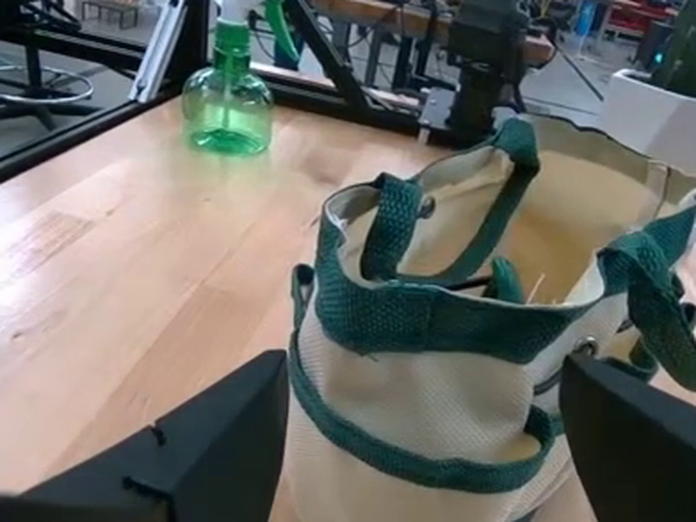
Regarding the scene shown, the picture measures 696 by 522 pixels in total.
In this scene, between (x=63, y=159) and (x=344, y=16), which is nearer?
(x=63, y=159)

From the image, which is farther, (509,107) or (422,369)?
(509,107)

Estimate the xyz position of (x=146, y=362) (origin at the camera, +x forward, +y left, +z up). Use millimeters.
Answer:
(302, 103, -53)

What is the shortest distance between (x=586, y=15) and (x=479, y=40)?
4.60 metres

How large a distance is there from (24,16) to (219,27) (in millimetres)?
393

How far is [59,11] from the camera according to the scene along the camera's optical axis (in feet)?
2.60

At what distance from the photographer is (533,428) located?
5.43 inches

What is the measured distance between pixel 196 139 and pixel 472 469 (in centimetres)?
49.3

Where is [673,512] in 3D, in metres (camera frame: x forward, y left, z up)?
(0.069, -0.041, -0.032)

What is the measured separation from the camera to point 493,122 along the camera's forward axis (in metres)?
0.71

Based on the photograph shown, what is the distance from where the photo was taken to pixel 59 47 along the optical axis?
769 mm

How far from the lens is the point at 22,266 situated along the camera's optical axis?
0.36 metres

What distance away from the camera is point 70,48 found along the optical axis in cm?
76.8

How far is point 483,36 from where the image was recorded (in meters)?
0.65

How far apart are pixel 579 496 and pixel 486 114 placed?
1.701 feet

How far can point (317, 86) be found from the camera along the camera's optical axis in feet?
2.49

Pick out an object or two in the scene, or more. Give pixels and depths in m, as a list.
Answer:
- green spray bottle [228, 100]: 0.551 m
- gardening bag [472, 364]: 0.125 m

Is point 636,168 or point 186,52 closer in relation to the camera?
point 636,168
